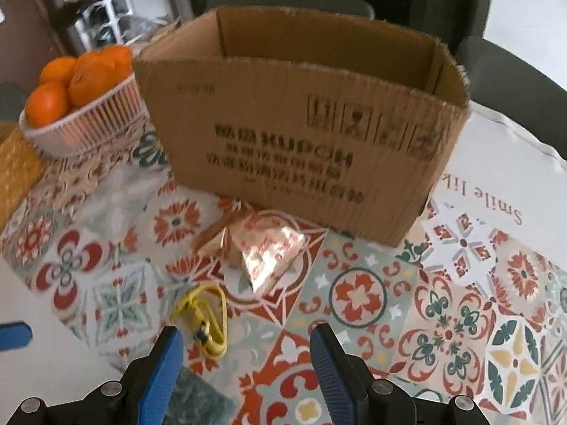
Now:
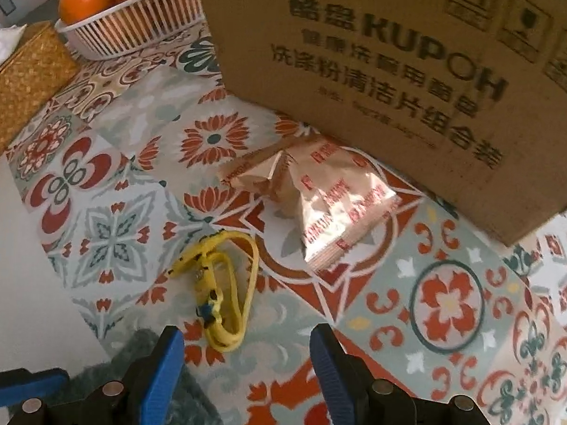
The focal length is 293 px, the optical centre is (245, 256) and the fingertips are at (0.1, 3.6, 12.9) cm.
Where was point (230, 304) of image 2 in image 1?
[214, 328]
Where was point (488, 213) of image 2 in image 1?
[371, 231]
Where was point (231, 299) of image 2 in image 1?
[214, 325]
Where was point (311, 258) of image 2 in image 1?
[256, 290]
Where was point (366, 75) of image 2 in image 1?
[269, 167]
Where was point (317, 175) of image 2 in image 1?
[250, 239]
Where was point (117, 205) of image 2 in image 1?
[117, 281]
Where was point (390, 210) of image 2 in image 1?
[303, 247]
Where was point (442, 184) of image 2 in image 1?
[335, 220]
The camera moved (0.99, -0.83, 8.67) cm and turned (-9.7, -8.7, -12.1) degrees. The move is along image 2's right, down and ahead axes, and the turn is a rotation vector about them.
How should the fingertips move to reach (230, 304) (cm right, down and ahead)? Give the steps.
In image 1: (214, 328)
Lens distortion: small
With the camera's turn undone = (214, 328) rotated by (9.7, 8.7, 12.1) degrees = (250, 274)
Shift in y = 274 − 304 = -30 px
Pixels from centre = 274 − 256 = 18 px
Depth = (focal length × move down − pixels from centre × move ahead) ÷ shift = (293 × (-0.83) − 18 × 8.67) ÷ (-30) = (-243.19 − 156.06) ÷ (-30) = -399.25 ÷ (-30) = 13.3 cm
Right of the camera = (x − centre x) × depth ÷ focal length = (230 − 245) × 13.3 ÷ 293 = -0.7 cm
Down from the camera = (y − centre y) × depth ÷ focal length = (304 − 256) × 13.3 ÷ 293 = 2.2 cm
Offset = (right, down, depth) − fingertips = (-0.7, 2.2, 13.3) − (0.1, 3.6, 12.9) = (-0.8, -1.4, 0.4) cm
If I closed now, would that point be between the fingertips? maybe
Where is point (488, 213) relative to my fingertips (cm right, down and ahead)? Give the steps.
In image 1: (371, 231)
Lens distortion: too large to triangulate
Depth ≈ 12.2 cm
Right of the camera ≈ 13.8 cm
Down from the camera ≈ -2.4 cm
Offset = (right, down, depth) − fingertips = (13.8, -2.4, 12.2) − (0.1, 3.6, 12.9) = (13.7, -6.0, -0.7) cm
If I closed now, would that point be between the fingertips? no
